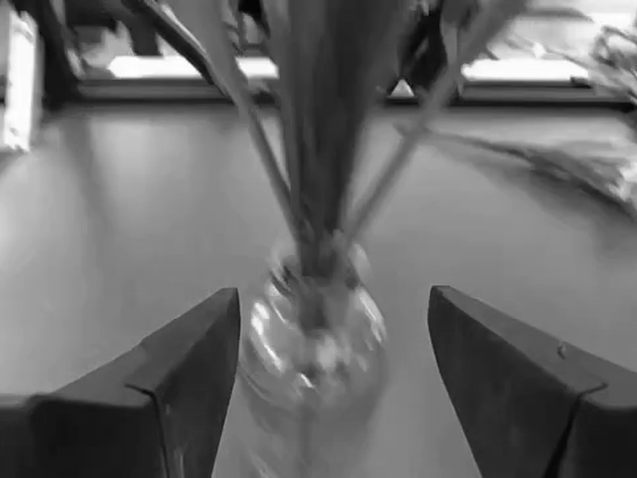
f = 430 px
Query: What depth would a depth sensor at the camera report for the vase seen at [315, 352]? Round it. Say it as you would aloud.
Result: Fourteen centimetres
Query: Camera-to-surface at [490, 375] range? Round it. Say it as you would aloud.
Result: Eight centimetres
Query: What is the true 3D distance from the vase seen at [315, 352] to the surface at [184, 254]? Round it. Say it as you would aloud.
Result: Twenty-three centimetres
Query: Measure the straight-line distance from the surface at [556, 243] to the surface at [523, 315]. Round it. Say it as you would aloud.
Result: Ten centimetres
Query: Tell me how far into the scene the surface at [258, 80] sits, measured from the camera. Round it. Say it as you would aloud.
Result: Fifty-nine centimetres
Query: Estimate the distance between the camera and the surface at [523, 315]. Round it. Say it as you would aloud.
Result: Thirty-one centimetres
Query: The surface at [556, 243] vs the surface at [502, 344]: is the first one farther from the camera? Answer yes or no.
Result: Yes
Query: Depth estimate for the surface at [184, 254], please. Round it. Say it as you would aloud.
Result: Thirty-four centimetres
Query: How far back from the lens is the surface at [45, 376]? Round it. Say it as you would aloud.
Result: Twenty-five centimetres
